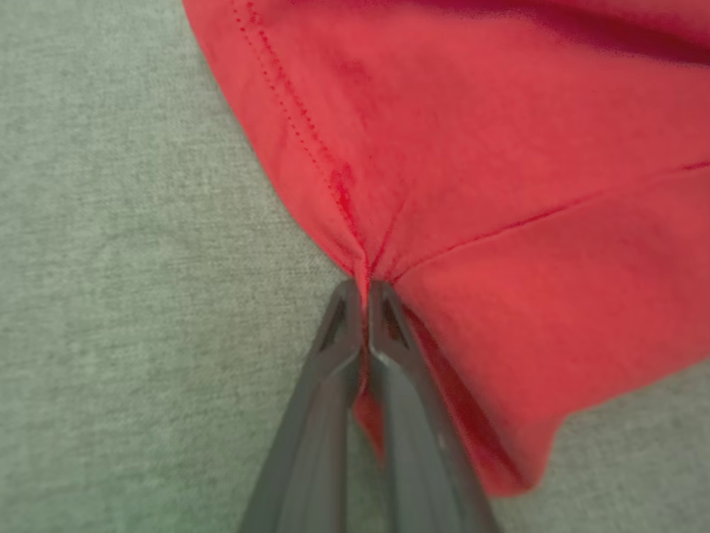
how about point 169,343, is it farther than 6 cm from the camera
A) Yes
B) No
A) Yes
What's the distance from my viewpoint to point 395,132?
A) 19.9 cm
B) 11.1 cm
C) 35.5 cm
B) 11.1 cm
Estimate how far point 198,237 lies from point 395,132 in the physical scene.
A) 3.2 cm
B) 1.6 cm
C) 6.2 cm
C) 6.2 cm
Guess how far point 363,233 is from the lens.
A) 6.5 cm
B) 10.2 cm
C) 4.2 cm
B) 10.2 cm
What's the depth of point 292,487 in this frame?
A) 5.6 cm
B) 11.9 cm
A) 5.6 cm
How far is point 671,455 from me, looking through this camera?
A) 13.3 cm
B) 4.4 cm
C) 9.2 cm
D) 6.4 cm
C) 9.2 cm
